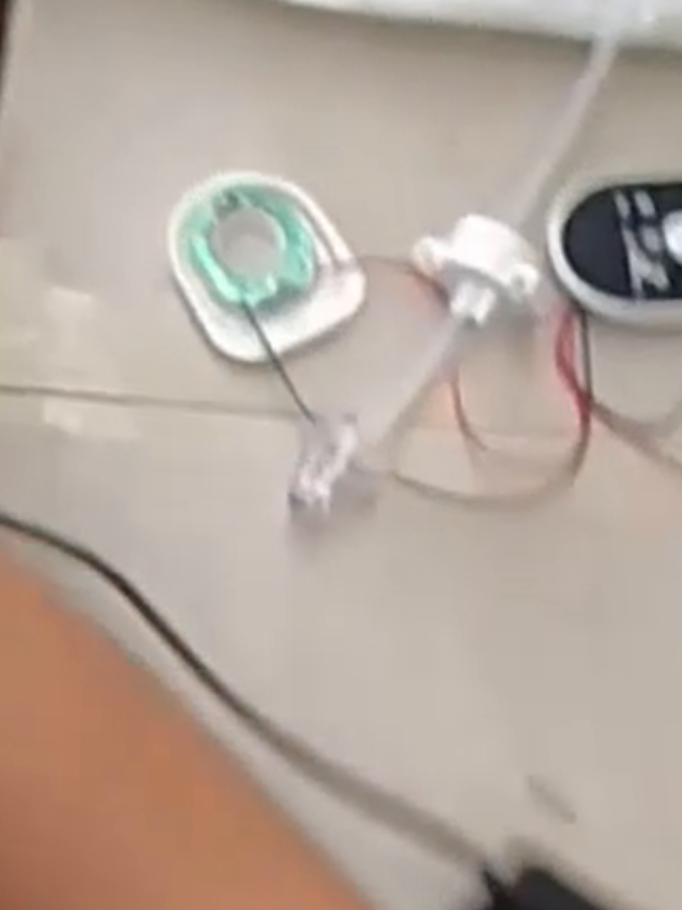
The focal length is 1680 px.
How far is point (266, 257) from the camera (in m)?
0.482
